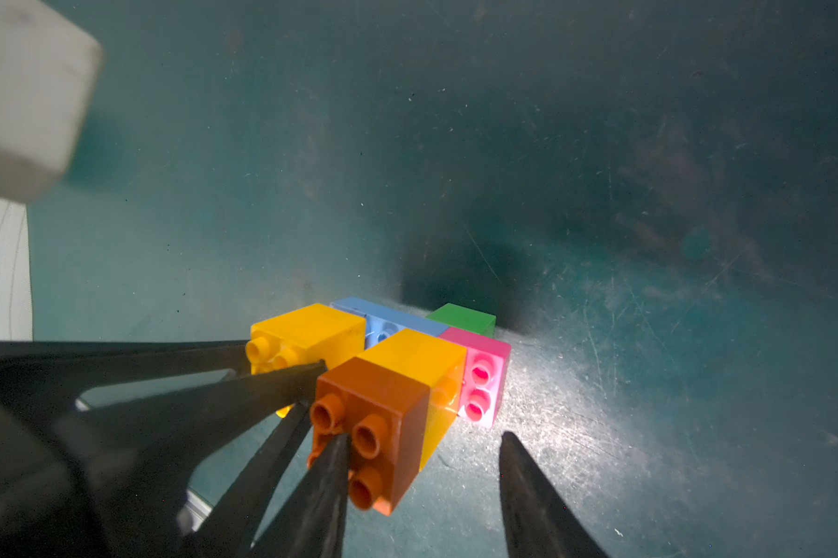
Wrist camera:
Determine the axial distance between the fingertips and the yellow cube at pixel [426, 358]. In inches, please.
1.0 in.

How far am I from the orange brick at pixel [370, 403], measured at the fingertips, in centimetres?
2.4 cm.

